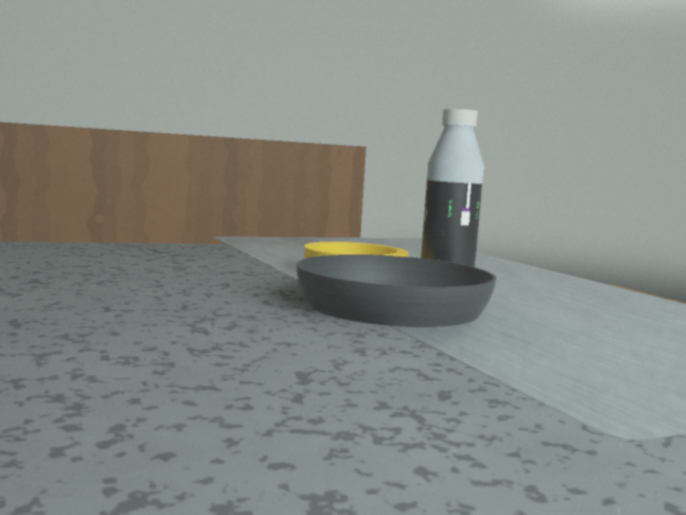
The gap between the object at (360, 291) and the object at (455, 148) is 0.04 metres.
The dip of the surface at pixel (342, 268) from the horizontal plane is 74 degrees.
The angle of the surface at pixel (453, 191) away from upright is 0 degrees.
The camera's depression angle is 8 degrees.
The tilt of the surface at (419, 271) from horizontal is 74 degrees.
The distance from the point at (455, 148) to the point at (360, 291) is 0.21 metres.
